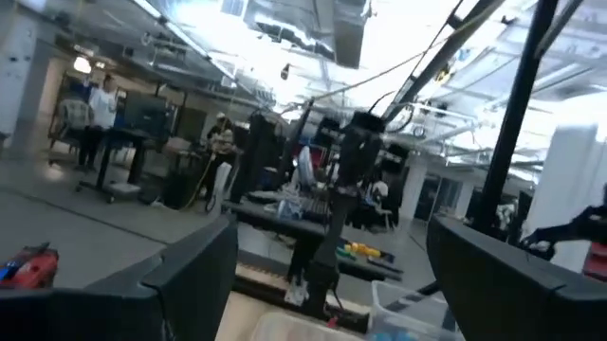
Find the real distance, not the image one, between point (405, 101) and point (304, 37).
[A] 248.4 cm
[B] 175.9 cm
B

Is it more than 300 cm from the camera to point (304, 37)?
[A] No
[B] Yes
B

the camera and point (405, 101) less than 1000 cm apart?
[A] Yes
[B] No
A

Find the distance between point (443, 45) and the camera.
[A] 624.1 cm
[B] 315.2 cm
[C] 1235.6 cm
B

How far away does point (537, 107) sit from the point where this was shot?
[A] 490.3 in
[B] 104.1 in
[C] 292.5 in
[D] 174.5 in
D

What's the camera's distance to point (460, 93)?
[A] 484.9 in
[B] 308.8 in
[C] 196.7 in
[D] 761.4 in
C

